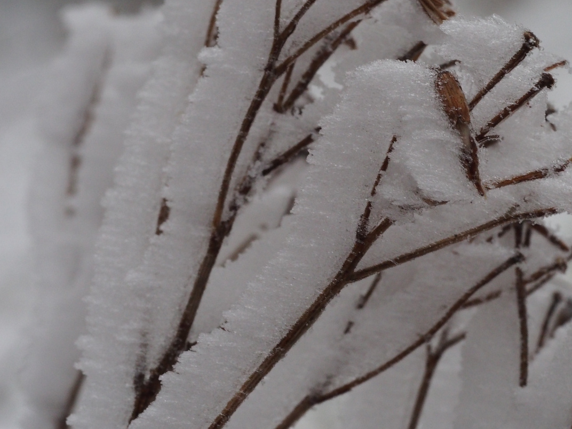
Depth of the brown bud @ (452, 99) from the viewer? Roughly is fine. Don't use digits.
Answer:
Twelve centimetres
I need the actual distance from the bare twig @ (449, 242) to the dried seed pod @ (460, 122), not the on-screen one. Roughly is fine. Don't use digits.
Answer:
Two centimetres
Need depth of the bare twig @ (449, 242) from the camera. Roughly is fine. Don't use digits.
Answer:
Thirteen centimetres
Checking: how far is the thin branch fork @ (249, 117) from my camera right now? Roughly is fine. Don't use digits.
Answer:
Fourteen centimetres
In three-dimensional space, how far apart are the brown bud @ (452, 99) and the thin branch fork @ (249, 117)? Roughly is fine. Don't use digits.
Answer:
Four centimetres
the camera and the dried seed pod @ (460, 122) less than 4.7 centimetres apart?
Answer:
No
camera to the spot at pixel (360, 187) distance pls
Roughly is fine. Don't use digits.
Answer:
Thirteen centimetres
